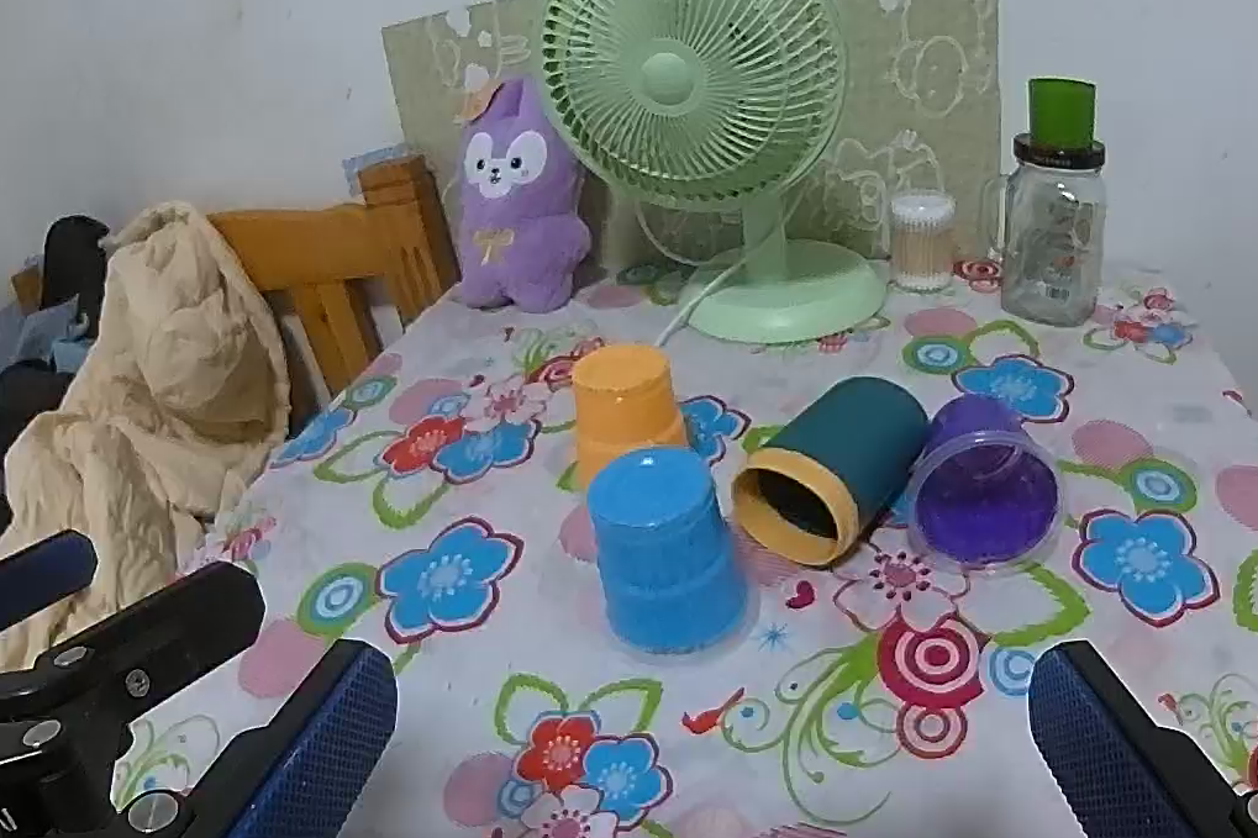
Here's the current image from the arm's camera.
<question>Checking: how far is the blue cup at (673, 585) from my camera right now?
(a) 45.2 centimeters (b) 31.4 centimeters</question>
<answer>(b) 31.4 centimeters</answer>
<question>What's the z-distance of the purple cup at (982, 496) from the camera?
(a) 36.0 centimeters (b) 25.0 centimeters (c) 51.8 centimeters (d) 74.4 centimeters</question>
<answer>(a) 36.0 centimeters</answer>
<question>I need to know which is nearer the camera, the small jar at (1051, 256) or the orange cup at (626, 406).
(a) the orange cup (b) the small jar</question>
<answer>(a) the orange cup</answer>
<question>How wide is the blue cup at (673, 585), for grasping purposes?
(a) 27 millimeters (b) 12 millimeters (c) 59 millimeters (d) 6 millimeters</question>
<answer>(c) 59 millimeters</answer>
